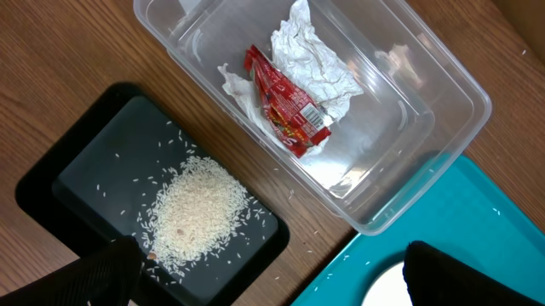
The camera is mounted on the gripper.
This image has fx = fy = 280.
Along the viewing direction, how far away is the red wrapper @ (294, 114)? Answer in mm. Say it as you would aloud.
Three hundred sixteen millimetres.
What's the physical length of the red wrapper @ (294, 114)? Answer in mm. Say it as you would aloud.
One hundred twenty-nine millimetres.
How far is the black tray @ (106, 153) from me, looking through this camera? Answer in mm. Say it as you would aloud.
Three hundred forty millimetres.
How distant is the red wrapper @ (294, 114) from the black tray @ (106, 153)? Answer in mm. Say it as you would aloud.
Two hundred thirty-five millimetres.
